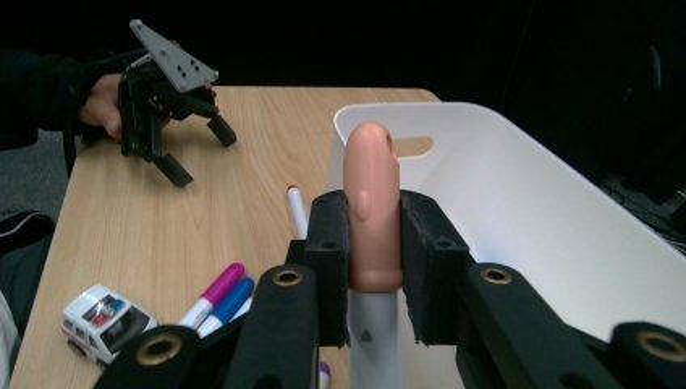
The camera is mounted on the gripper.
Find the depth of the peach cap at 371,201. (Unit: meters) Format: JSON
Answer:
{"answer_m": 0.096}
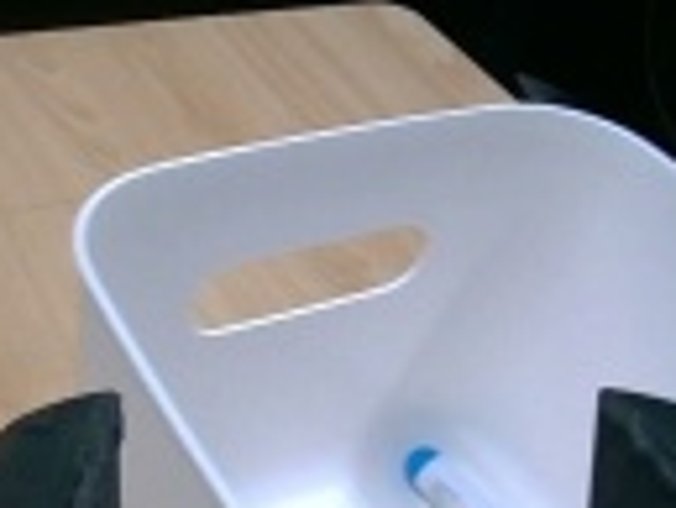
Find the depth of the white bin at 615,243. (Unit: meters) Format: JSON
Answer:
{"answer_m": 0.353}
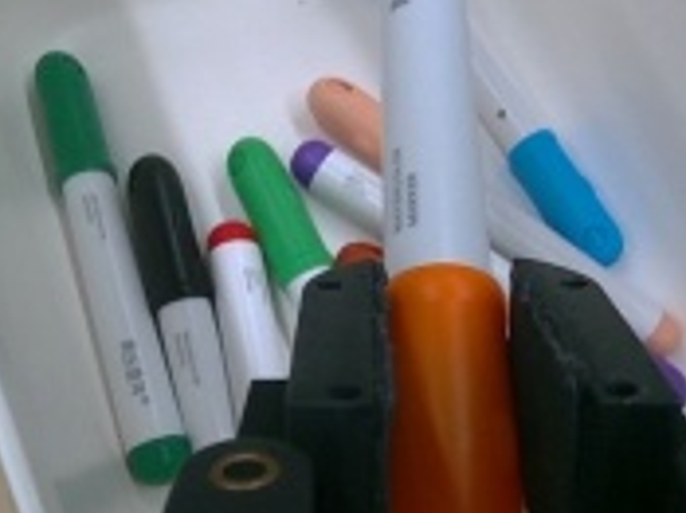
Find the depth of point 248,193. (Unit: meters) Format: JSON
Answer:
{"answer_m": 0.248}
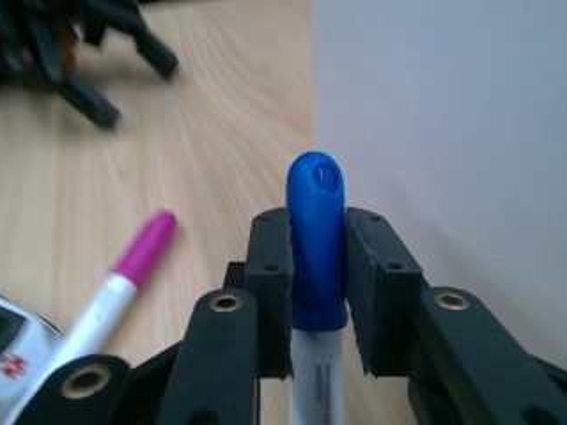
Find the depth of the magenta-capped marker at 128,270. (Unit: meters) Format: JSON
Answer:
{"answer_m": 0.182}
